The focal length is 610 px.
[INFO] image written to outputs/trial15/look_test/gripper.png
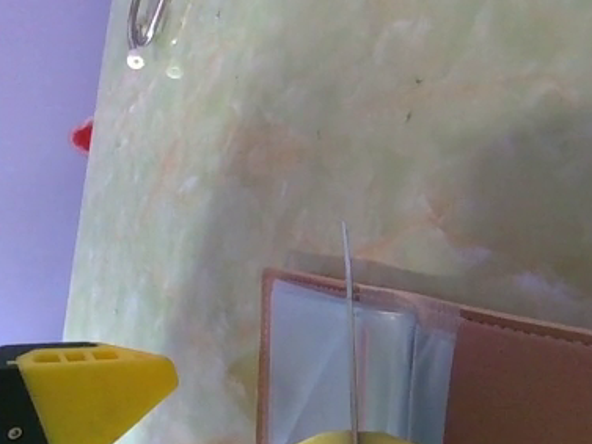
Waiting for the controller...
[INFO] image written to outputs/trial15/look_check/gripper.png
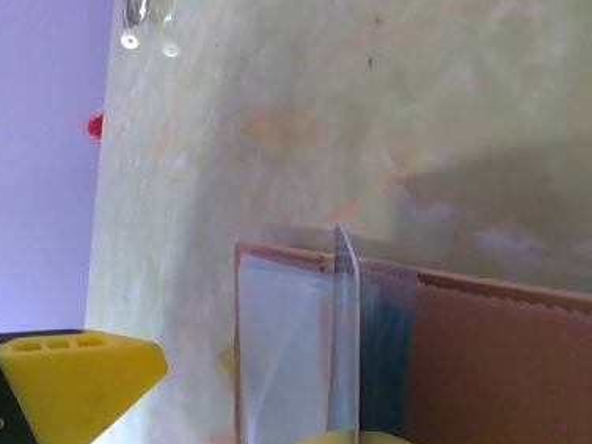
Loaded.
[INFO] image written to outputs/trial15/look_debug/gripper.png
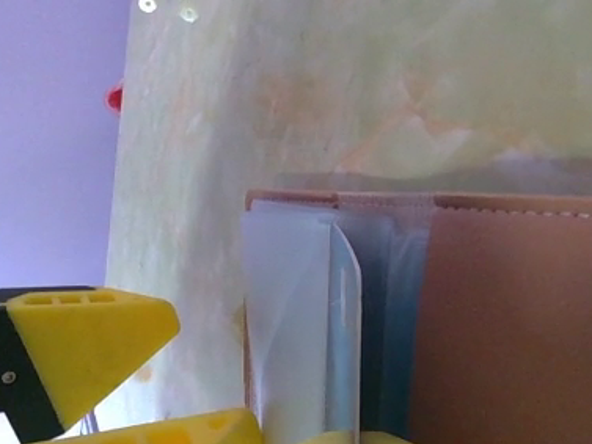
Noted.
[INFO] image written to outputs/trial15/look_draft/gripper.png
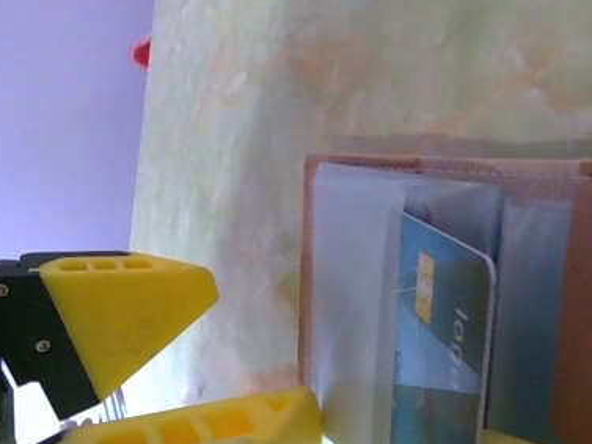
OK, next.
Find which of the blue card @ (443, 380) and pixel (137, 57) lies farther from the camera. pixel (137, 57)
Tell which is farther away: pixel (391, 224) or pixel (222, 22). pixel (222, 22)
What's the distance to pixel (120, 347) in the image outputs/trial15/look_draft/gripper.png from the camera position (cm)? 23.8
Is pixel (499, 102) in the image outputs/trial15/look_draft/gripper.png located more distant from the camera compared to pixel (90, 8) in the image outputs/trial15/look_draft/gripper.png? No.
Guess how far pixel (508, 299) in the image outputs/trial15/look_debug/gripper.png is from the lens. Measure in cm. 8.8
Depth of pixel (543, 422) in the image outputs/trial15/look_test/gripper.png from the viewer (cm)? 11.7
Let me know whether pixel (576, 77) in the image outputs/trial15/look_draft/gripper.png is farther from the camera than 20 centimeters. No.
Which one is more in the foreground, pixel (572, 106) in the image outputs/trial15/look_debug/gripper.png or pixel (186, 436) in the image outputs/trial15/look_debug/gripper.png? pixel (572, 106) in the image outputs/trial15/look_debug/gripper.png
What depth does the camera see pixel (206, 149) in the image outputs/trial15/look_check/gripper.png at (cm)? 27.5
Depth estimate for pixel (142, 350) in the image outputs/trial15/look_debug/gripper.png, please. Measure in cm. 25.8
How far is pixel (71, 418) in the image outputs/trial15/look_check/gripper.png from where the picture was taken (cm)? 25.7
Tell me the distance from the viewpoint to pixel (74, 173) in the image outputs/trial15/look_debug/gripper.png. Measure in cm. 64.8
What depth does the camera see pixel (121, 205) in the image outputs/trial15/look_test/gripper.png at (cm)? 45.5
